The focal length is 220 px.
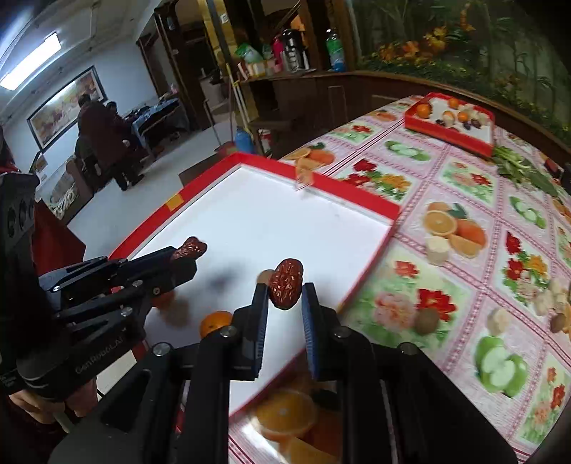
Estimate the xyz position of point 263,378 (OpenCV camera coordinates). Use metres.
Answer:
(-0.014, 0.103, 0.135)

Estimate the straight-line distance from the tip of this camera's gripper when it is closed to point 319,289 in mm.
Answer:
56

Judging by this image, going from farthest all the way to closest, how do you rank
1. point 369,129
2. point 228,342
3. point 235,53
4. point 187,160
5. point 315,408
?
point 187,160 → point 235,53 → point 369,129 → point 315,408 → point 228,342

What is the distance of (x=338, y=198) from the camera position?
23.4 centimetres

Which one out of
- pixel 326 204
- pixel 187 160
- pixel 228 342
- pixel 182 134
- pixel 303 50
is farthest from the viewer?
pixel 182 134

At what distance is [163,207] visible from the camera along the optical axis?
0.888 feet

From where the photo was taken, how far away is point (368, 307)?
6.51 inches

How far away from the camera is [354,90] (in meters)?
1.13

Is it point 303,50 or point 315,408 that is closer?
point 315,408

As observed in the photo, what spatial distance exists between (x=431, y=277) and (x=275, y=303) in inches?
5.82

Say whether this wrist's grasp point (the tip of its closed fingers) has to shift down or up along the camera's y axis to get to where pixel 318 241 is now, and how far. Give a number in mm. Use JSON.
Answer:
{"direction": "up", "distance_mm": 31}

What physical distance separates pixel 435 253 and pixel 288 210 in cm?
16.2

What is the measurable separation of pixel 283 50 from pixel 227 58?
1.881 feet

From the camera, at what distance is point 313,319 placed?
0.09 meters

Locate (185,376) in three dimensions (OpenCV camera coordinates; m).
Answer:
(-0.036, 0.052, 0.063)

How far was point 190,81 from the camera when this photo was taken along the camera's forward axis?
8.416 feet

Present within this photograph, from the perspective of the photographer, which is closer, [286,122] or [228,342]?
[228,342]

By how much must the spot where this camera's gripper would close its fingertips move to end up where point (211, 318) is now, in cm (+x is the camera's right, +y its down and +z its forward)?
(-5.1, 2.1, 1.2)

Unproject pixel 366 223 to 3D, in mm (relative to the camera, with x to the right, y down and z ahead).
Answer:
(84, -13, 210)

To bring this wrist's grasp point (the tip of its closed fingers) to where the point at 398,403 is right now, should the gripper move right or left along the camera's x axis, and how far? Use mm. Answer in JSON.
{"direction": "right", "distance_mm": 37}

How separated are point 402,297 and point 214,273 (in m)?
0.17

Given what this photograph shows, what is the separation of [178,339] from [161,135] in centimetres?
401.3

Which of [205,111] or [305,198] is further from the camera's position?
[205,111]

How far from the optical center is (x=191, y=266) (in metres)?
0.15

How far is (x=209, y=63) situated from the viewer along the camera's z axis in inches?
145.92

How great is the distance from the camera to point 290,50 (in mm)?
1246

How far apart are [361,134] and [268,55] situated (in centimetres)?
176.8
